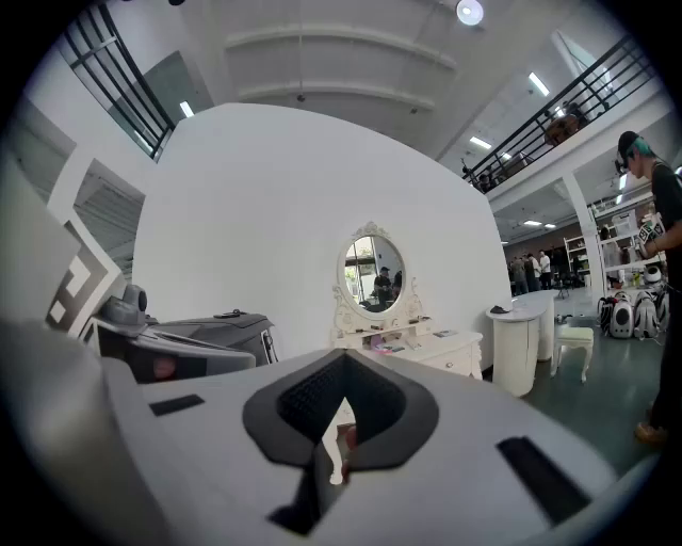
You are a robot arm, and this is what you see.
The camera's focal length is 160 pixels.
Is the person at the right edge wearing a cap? Yes, they have a dark cap on.
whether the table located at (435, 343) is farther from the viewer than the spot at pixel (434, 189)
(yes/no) no
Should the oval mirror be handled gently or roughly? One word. Gently
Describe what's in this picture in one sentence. A wide fisheye view from a gripper shows a white ornate dressing table with an oval mirror against a white wall, with a curved white table, a stool and several people off to the right.
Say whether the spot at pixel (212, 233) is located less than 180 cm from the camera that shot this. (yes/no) yes
